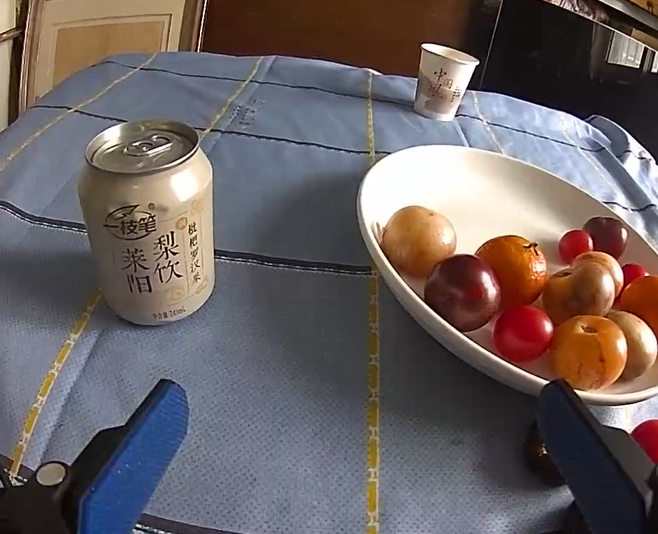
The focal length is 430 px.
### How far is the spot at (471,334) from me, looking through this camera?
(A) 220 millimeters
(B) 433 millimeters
(A)

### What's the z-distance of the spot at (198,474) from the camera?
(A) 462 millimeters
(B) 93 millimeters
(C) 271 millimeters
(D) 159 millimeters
(D)

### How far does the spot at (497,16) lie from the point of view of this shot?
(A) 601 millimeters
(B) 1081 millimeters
(B)

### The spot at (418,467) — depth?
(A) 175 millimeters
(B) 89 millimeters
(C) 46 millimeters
(A)

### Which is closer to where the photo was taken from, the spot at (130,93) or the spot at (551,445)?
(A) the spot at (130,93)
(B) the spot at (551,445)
(B)

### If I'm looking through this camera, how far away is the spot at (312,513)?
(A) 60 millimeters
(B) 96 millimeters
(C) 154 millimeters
(C)

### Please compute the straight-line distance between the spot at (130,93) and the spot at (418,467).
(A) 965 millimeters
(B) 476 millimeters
(B)

